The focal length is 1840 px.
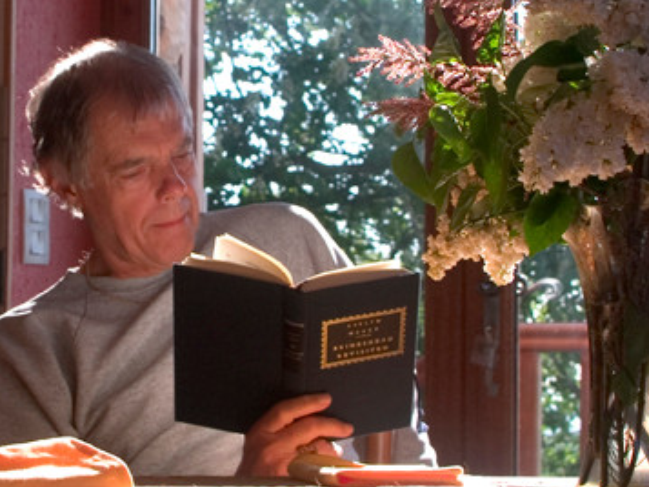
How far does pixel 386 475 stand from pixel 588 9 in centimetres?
51

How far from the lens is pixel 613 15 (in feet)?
4.72

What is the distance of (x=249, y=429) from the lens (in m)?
1.96

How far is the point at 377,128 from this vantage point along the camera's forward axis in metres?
3.58

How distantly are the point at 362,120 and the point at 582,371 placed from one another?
0.64 metres

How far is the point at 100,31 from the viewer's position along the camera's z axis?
12.5 feet

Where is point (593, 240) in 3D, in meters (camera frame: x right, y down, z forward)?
(0.22, 0.00, 1.54)

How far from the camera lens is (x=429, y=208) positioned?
341 cm

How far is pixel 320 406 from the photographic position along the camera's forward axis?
191 centimetres

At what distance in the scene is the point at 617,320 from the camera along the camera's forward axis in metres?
1.52

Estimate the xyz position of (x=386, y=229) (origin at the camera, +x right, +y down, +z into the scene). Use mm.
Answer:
(117, -27, 3557)

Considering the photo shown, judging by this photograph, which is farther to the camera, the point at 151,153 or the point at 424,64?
the point at 151,153

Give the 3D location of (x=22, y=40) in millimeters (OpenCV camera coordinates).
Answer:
(-601, -404, 3627)

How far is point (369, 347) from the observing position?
1917mm

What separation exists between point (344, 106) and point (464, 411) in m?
0.64

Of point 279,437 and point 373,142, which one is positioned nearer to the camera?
point 279,437

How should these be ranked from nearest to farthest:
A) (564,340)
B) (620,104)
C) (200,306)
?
(620,104) → (200,306) → (564,340)

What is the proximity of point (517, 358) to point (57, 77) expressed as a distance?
1166mm

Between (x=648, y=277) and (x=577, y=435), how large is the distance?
1.87 meters

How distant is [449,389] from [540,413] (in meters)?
0.17

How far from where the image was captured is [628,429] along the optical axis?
5.00 ft

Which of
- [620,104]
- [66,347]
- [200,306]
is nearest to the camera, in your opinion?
[620,104]

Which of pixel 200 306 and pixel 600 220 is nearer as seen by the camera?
pixel 600 220
